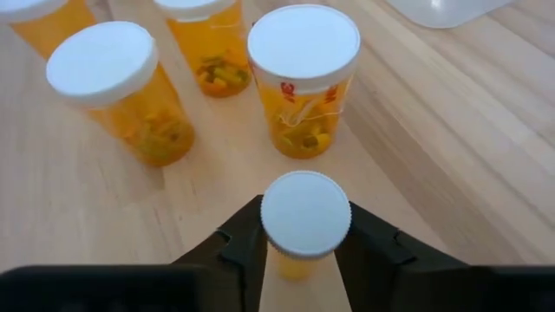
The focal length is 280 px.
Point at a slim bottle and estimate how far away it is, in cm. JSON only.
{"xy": [105, 70], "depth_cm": 11.2}
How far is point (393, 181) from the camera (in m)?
0.149
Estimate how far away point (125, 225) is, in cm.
14.9
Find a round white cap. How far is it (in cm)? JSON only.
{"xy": [305, 35], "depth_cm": 11.2}
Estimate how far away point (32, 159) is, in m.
0.175
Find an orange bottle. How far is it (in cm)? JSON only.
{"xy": [45, 21], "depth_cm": 14.9}
